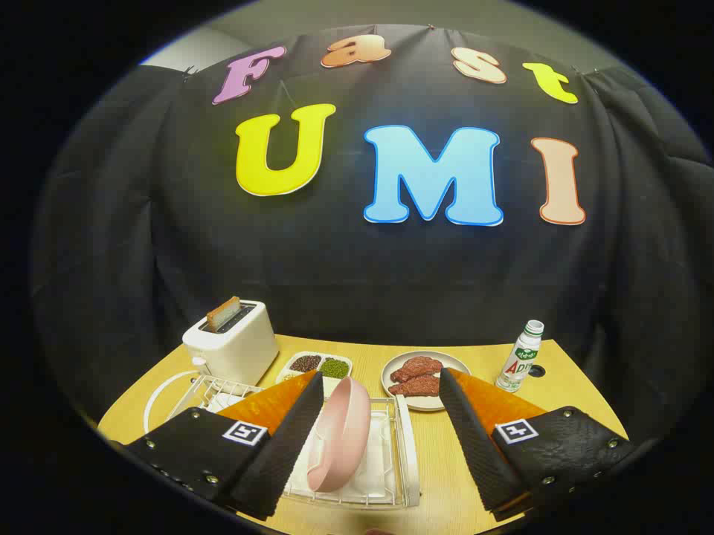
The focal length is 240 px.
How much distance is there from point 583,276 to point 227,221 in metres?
1.08

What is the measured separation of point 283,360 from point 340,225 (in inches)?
16.03

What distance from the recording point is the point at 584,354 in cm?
53.1

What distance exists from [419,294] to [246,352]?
0.44m

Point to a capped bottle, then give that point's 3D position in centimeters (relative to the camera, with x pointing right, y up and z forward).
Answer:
(520, 358), at (29.5, -19.1, 34.3)

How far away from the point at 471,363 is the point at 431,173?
0.54 meters

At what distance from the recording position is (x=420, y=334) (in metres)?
0.62

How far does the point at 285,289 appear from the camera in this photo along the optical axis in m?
0.66

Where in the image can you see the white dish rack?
[408, 461]

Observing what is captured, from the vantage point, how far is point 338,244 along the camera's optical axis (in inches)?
23.82

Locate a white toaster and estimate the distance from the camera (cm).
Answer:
(233, 349), 39.3 cm

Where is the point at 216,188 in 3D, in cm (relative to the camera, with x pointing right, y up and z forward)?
(-44.3, 28.1, 62.7)

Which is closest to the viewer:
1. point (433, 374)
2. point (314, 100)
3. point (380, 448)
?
point (380, 448)

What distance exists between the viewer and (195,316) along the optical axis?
2.456ft

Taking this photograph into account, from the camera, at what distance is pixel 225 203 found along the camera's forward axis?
63.1 cm

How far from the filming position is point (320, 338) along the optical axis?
679 millimetres

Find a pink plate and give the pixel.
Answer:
(341, 438)

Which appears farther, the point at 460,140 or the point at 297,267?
the point at 297,267

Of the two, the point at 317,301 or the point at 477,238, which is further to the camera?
the point at 317,301

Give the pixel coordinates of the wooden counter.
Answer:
(445,475)

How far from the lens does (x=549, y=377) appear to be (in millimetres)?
380

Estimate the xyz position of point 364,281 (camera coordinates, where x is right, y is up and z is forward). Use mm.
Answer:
(17, -40, 615)
